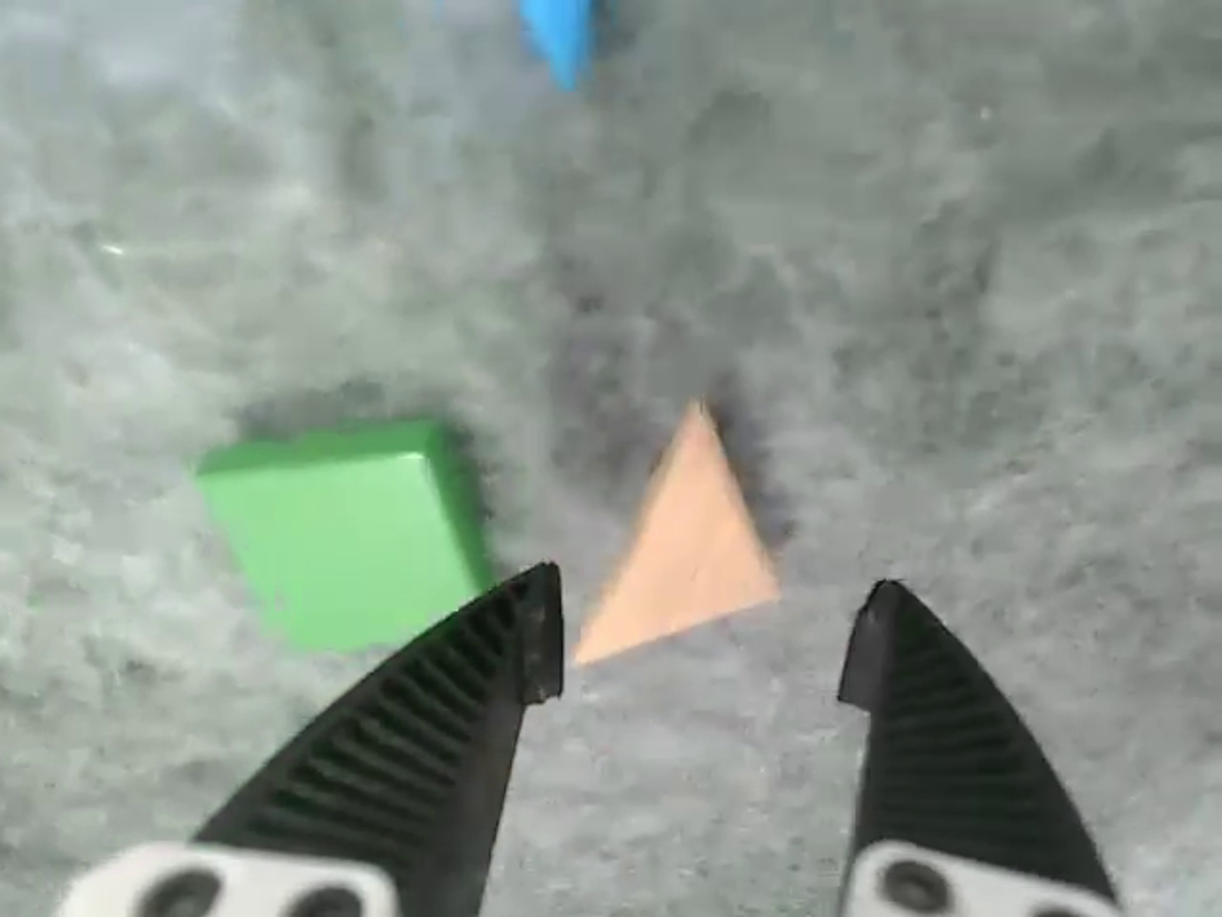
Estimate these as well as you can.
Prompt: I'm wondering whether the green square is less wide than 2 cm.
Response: no

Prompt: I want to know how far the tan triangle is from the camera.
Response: around 13.0 cm

